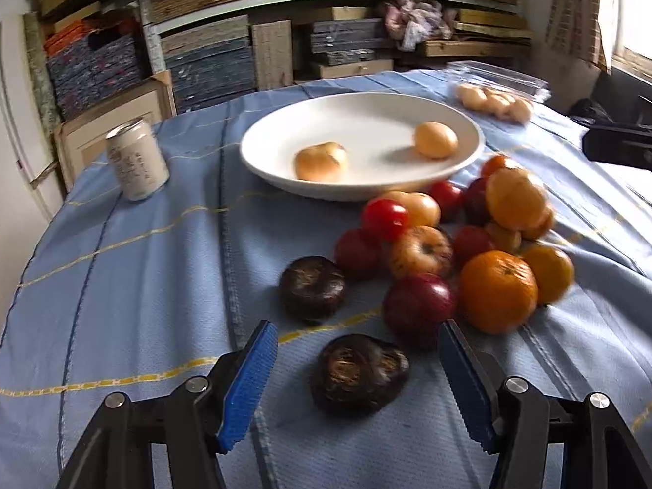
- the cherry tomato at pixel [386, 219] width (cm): 3
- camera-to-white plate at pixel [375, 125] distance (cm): 37
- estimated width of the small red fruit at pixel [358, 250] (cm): 3
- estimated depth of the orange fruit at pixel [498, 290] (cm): 14
